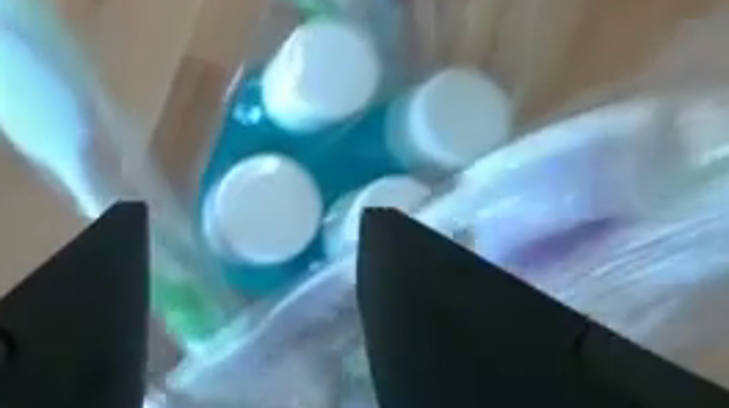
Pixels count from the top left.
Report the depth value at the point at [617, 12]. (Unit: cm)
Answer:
33.1
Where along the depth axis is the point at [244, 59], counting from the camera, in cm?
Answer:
29.0
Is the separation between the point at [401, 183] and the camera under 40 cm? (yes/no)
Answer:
yes
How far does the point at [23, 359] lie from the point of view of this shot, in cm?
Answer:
6.5
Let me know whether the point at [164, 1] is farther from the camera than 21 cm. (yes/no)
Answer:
yes
